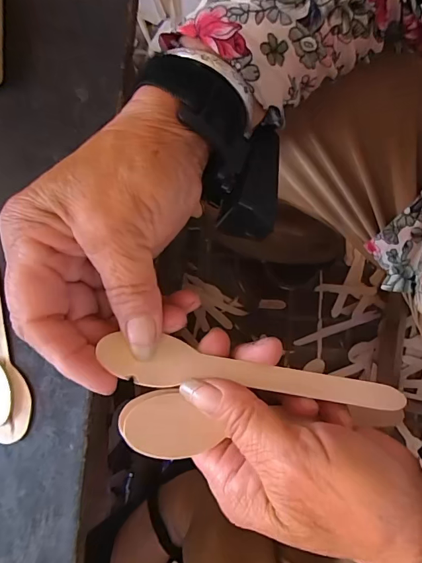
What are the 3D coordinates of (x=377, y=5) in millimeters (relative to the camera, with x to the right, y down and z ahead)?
(100, -163, 228)

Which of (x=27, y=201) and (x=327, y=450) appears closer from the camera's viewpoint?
(x=327, y=450)

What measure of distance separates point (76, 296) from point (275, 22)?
17.2cm

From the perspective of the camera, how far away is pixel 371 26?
242 millimetres

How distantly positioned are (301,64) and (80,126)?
0.17 meters

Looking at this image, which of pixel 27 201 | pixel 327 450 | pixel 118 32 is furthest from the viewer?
pixel 118 32

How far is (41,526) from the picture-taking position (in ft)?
0.82

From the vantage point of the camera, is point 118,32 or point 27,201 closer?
point 27,201

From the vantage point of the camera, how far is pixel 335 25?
0.23 meters

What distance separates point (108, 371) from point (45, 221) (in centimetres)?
6.9

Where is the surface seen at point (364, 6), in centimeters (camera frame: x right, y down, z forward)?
(9.1, -16.1, 22.7)

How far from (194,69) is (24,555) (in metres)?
0.28

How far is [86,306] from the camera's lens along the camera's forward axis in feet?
0.67

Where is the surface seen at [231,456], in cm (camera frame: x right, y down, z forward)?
(1.1, 7.9, 18.3)

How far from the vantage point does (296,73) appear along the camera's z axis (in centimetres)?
22.6

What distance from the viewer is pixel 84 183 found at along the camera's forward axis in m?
0.18

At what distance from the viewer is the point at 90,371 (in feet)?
0.60

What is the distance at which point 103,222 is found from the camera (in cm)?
17.0

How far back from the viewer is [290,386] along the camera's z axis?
0.20 metres

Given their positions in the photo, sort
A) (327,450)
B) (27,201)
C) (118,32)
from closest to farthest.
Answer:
(327,450), (27,201), (118,32)

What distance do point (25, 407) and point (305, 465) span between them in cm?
18.6

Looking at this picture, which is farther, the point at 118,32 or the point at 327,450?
the point at 118,32

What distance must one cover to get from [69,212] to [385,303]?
60.2 centimetres
